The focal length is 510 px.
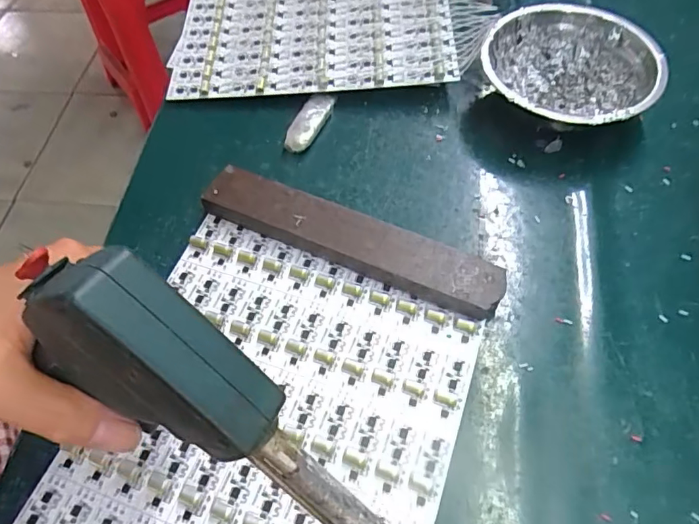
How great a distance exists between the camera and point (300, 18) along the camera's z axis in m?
0.453

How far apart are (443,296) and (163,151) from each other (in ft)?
0.835

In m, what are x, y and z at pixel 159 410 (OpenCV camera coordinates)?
(-0.065, 0.051, 0.176)

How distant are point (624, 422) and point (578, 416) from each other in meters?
0.024

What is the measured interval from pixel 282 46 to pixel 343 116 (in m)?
0.091

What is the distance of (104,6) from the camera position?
4.166 feet

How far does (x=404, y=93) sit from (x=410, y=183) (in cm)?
8.6

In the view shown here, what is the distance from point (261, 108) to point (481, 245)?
0.200 m

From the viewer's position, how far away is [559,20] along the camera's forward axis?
39.0cm

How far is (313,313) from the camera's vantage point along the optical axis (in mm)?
313

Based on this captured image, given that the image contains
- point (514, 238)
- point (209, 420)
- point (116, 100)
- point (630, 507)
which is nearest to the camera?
point (209, 420)

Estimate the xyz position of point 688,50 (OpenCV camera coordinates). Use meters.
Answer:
(0.270, -0.169, 0.409)

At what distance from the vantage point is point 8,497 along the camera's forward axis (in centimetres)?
26.4

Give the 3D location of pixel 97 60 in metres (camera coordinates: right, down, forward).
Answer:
(-0.792, -0.633, 1.611)

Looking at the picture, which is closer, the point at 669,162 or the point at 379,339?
the point at 379,339

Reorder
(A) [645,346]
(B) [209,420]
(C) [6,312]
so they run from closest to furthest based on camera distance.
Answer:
1. (B) [209,420]
2. (C) [6,312]
3. (A) [645,346]

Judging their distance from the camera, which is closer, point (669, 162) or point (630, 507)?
point (630, 507)

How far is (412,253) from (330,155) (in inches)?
4.40

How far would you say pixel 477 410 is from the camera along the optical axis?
0.280 m

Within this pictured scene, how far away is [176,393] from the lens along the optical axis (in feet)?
0.526

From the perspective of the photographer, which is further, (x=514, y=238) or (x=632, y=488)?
(x=514, y=238)

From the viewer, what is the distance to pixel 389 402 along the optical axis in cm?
28.3

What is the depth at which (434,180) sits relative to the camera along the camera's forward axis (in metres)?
0.363
